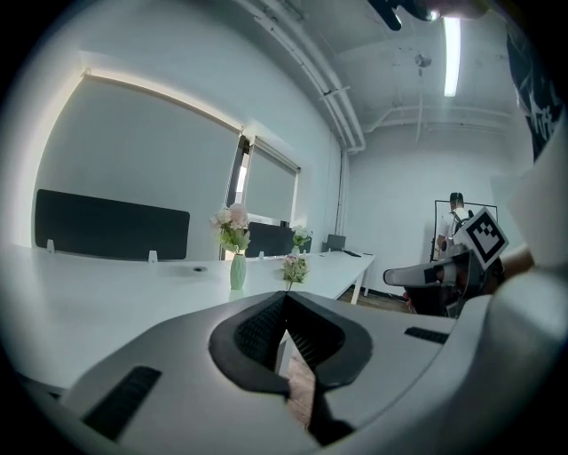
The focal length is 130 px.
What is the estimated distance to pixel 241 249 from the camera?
44.3 cm

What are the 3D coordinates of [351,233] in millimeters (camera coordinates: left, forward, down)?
(-1263, 2369, 111)

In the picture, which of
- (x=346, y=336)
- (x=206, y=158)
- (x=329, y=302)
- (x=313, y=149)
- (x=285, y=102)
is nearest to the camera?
(x=346, y=336)

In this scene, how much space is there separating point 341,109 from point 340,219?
1819 millimetres

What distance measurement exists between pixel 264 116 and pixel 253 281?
1.17 meters

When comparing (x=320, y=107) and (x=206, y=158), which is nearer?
(x=206, y=158)

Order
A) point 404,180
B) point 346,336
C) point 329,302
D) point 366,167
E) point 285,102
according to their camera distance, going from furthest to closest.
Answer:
point 366,167
point 404,180
point 285,102
point 329,302
point 346,336

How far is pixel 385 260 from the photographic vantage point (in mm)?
1958

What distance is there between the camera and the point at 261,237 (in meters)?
0.91

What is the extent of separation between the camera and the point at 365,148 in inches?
88.49

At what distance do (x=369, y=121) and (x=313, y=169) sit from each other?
6.589 ft

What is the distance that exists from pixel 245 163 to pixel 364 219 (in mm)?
2181

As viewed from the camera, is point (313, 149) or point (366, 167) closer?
point (313, 149)

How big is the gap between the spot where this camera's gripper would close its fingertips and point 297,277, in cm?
51.2

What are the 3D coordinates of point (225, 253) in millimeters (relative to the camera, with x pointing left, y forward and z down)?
(464, 1015, 211)

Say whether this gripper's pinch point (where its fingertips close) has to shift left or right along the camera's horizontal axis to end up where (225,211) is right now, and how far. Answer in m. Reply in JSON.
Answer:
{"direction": "left", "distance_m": 0.181}

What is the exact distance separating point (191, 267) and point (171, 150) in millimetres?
669

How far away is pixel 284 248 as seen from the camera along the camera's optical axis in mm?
1092

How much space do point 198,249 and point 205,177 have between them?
0.46m

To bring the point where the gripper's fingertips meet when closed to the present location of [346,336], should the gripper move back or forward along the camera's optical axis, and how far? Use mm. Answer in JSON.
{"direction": "back", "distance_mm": 61}

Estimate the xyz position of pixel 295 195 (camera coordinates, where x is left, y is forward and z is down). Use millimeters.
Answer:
(-145, 1573, -387)

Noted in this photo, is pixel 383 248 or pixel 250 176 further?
pixel 383 248

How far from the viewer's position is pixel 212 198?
0.81 metres

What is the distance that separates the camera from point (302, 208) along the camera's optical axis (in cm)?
151.1

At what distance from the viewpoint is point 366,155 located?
7.328 feet

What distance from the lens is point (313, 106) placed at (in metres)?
1.48

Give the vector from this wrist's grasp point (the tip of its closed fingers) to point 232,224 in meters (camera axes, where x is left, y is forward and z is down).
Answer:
(0.165, 0.282, -0.063)
